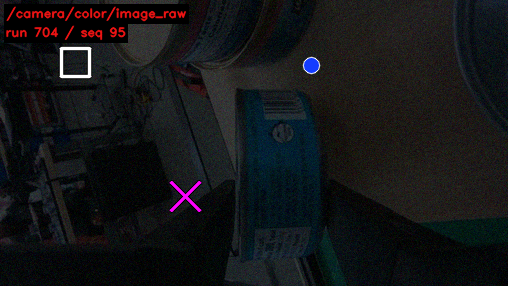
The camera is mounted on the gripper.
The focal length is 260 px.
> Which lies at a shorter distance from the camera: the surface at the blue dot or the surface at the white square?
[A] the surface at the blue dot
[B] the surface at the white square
[A] the surface at the blue dot
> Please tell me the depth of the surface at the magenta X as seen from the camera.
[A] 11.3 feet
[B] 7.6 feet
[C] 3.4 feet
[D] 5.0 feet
[B] 7.6 feet
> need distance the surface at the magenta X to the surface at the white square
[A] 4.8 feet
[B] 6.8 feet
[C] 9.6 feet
[C] 9.6 feet
